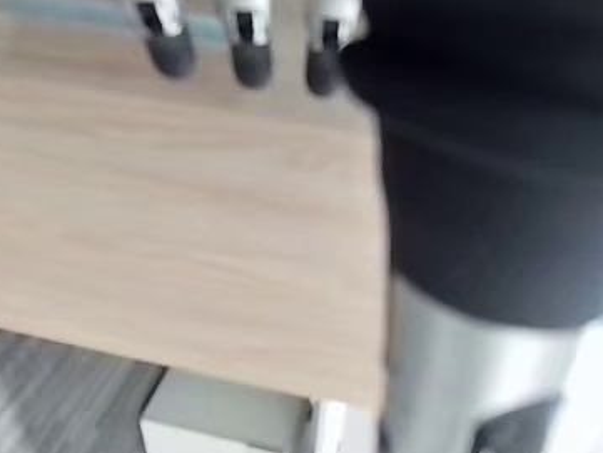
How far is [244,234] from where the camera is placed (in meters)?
0.51

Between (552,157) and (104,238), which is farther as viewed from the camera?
(104,238)

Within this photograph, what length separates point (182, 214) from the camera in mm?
509

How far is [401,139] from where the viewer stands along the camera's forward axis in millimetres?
61

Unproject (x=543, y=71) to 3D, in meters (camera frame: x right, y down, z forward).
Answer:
(0.025, -0.016, 0.050)

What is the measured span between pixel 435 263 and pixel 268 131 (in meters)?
0.37

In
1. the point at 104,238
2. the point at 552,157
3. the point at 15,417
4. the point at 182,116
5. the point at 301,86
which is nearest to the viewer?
the point at 552,157

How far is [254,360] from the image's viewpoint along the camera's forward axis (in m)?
0.63

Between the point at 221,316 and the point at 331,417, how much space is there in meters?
0.98

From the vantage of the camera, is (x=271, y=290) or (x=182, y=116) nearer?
(x=182, y=116)

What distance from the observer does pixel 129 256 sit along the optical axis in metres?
0.57

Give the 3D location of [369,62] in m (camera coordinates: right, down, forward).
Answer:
(0.008, -0.020, 0.061)

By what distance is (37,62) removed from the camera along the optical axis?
0.44m

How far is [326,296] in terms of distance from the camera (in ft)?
1.74

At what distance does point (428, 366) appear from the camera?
0.07 meters

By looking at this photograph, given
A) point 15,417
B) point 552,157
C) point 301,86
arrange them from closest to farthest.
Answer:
point 552,157 → point 301,86 → point 15,417

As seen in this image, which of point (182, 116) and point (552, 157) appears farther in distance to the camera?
point (182, 116)

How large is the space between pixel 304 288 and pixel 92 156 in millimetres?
246

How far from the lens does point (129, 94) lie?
1.433 feet

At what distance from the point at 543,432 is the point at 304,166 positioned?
37.6 cm

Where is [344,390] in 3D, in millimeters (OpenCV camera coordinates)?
(53, 193, 622)
